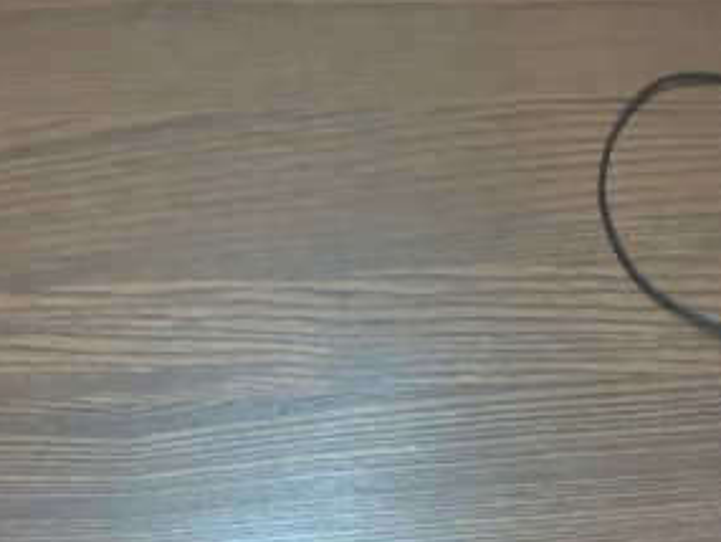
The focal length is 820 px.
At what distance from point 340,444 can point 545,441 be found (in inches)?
4.30

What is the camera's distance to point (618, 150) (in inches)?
20.64

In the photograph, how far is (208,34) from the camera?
1.838 ft

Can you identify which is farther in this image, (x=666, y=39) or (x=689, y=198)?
(x=666, y=39)

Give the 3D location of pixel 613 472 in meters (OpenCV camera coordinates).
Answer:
(0.133, 0.106, 0.430)

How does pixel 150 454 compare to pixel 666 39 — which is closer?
pixel 150 454

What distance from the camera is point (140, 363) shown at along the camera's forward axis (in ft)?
1.478

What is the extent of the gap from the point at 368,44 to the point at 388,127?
0.230ft

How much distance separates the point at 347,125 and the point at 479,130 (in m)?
0.084

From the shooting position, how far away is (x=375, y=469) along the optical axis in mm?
427

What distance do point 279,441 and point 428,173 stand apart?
191 mm

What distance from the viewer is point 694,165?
1.708ft

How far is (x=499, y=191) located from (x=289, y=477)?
0.706 ft

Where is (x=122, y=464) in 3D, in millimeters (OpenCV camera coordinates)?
(-125, 102, 424)

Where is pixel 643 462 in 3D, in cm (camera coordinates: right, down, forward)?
(15.0, 10.1, 43.3)

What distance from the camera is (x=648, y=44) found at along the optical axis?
567 millimetres

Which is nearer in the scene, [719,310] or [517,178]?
[719,310]

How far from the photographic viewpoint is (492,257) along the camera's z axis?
1.597ft

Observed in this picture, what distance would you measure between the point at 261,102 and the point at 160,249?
12.1 cm

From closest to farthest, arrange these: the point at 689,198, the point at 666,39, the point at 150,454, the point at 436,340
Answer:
the point at 150,454, the point at 436,340, the point at 689,198, the point at 666,39

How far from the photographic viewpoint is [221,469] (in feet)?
1.394

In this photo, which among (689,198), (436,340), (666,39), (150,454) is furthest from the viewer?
(666,39)

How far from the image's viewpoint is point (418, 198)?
0.504 m
